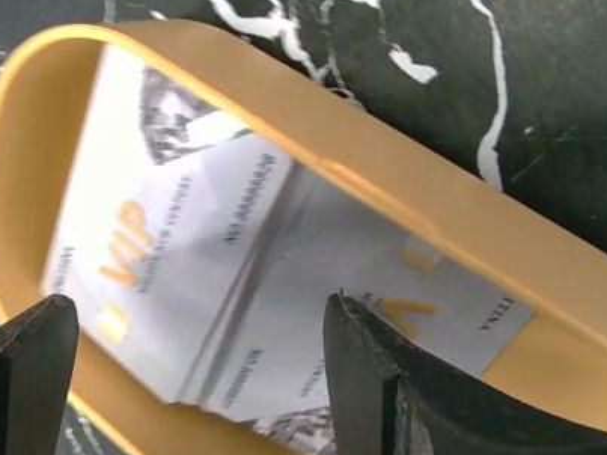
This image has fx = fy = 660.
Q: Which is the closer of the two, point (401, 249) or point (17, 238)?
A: point (401, 249)
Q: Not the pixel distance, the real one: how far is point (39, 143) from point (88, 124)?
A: roughly 0.7 inches
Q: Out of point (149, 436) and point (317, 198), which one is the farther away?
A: point (149, 436)
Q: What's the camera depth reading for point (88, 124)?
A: roughly 6.3 inches
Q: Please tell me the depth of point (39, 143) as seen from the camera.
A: roughly 6.6 inches
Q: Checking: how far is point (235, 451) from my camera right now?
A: roughly 7.1 inches
